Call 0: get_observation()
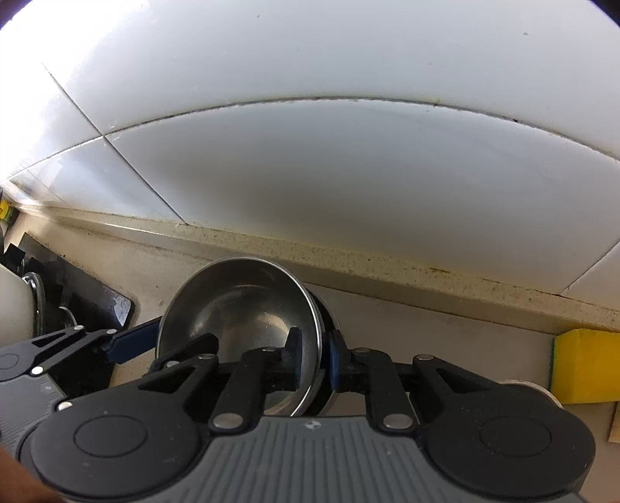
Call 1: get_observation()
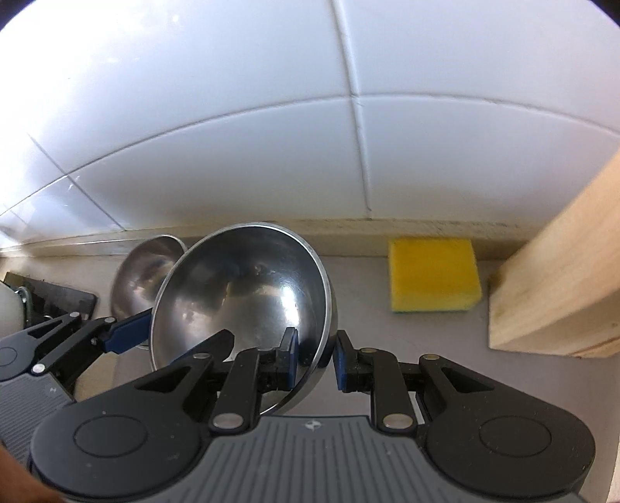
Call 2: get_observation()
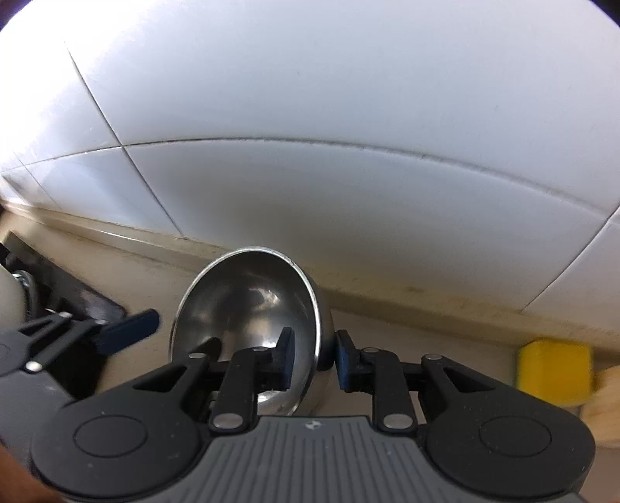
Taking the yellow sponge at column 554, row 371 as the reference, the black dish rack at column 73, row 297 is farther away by 13.2 centimeters.
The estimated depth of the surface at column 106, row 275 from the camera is 32.2 centimeters.
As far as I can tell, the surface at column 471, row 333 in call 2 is 22.5 centimeters from the camera.
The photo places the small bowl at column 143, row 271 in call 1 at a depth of 27.8 centimeters.
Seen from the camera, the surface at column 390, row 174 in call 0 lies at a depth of 13.0 centimeters.
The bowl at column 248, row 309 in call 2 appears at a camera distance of 18.0 centimeters.
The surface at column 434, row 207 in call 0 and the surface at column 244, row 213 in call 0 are 13.7 centimeters apart.
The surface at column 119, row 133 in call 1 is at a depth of 19.2 centimeters.
